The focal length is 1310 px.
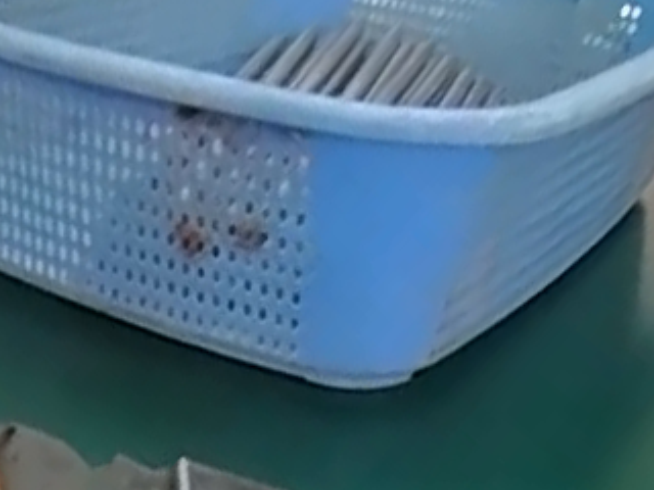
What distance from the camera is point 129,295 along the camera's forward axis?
1.250 feet

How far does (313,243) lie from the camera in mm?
348

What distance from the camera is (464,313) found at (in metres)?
0.379

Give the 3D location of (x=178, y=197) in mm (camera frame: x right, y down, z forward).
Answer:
(-40, -13, 357)

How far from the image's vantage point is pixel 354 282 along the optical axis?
1.164ft

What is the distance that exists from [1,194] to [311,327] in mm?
105

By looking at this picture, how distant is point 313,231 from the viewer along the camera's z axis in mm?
346

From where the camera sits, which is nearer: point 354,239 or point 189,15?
point 354,239

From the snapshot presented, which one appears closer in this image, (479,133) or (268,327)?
(479,133)

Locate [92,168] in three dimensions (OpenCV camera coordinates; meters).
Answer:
(-0.065, -0.022, 0.364)

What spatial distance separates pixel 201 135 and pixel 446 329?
0.089m

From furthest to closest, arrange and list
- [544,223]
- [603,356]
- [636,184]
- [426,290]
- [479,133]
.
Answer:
[603,356] → [636,184] → [544,223] → [426,290] → [479,133]

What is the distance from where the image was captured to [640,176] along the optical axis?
1.743 ft

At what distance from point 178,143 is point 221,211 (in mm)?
22

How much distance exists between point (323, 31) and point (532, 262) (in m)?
0.225

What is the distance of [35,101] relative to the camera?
363 millimetres

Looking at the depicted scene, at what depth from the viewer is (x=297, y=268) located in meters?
0.353

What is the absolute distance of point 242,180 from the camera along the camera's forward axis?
0.343 m

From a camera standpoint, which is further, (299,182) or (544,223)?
(544,223)

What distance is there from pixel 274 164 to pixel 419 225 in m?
0.041

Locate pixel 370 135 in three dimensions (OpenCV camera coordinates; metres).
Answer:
(0.010, -0.026, 0.319)

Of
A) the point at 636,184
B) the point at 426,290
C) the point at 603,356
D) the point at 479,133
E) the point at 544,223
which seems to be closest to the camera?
the point at 479,133

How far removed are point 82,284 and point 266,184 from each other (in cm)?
8.0
